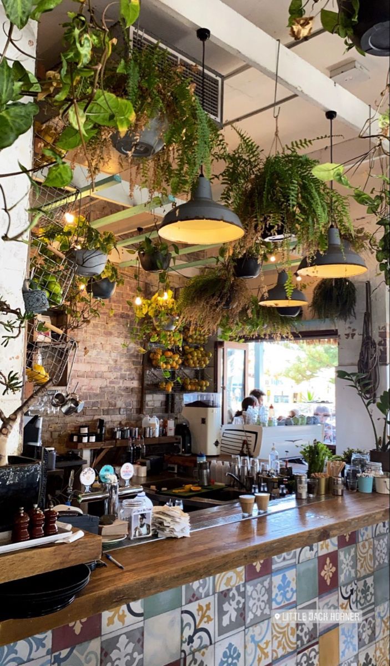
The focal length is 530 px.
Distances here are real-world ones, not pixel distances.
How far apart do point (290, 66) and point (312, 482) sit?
2.38m

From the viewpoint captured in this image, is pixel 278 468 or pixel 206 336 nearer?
pixel 278 468

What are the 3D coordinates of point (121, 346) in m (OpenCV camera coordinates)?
(-0.90, 0.17, 6.45)

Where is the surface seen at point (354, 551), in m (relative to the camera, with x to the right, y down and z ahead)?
(0.85, 1.17, 2.83)

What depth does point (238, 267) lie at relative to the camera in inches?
131

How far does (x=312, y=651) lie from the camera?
2.50m

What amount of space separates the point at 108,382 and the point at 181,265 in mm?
1761

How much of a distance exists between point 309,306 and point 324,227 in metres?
2.91

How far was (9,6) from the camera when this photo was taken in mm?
988

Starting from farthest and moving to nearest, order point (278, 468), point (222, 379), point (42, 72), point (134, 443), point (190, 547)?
point (222, 379) → point (134, 443) → point (278, 468) → point (42, 72) → point (190, 547)

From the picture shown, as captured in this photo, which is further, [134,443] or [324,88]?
[134,443]

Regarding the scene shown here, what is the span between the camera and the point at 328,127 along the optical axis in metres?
3.81

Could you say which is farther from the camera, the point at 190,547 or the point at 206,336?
the point at 206,336

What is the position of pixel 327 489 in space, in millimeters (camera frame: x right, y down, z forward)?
(829, 979, 3299)

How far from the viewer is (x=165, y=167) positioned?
7.59 feet

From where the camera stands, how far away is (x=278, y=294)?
395 centimetres

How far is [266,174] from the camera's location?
2.41 metres

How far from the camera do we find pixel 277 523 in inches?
98.0

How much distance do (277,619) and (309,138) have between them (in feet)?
10.5

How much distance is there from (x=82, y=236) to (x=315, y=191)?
1.18 m

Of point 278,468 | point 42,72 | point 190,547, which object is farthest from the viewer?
point 278,468

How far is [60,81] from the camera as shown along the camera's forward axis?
1.15 m

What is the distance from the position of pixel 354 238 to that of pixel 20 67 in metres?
2.93
